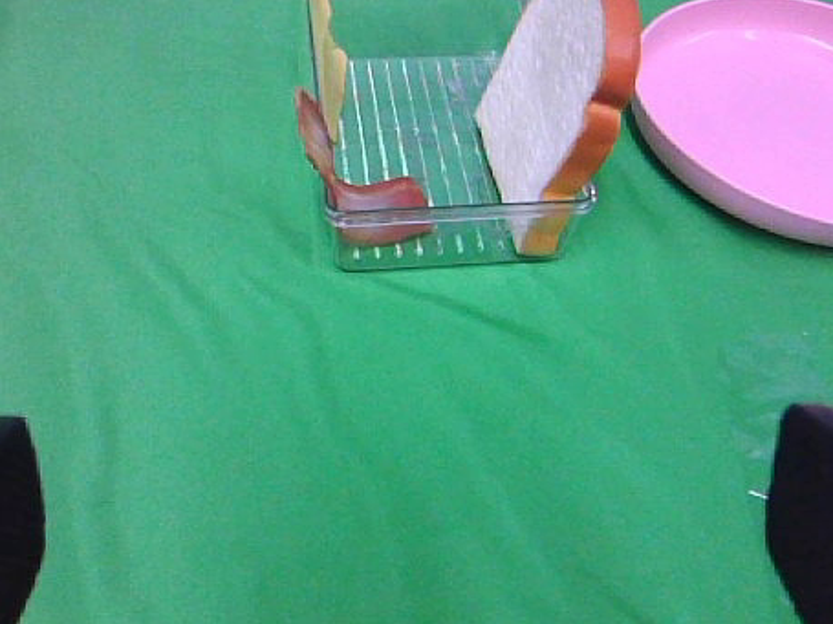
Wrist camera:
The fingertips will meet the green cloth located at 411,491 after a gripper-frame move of 0.2 in right, 6.6 in down and 8.7 in forward.
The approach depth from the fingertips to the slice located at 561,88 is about 12.8 in.
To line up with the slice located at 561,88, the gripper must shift right.
